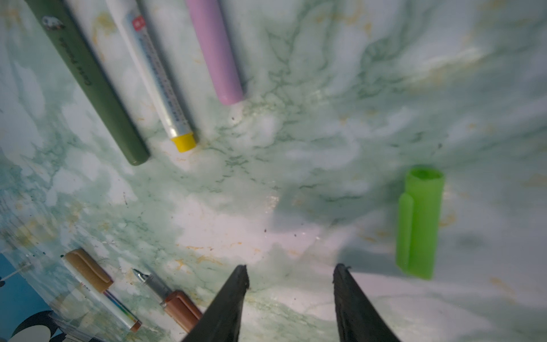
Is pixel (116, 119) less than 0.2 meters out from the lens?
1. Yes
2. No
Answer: 1
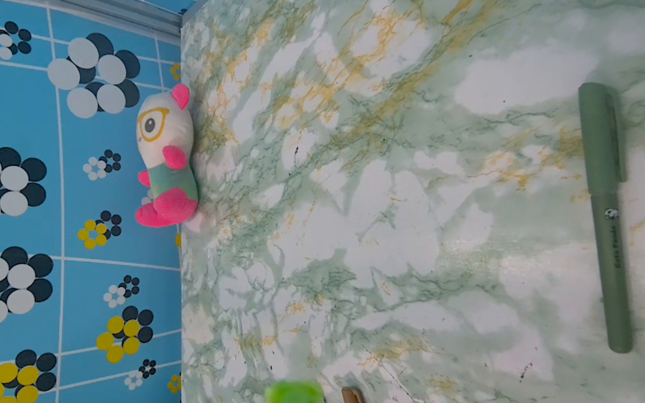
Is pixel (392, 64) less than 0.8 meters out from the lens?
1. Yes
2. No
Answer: 1
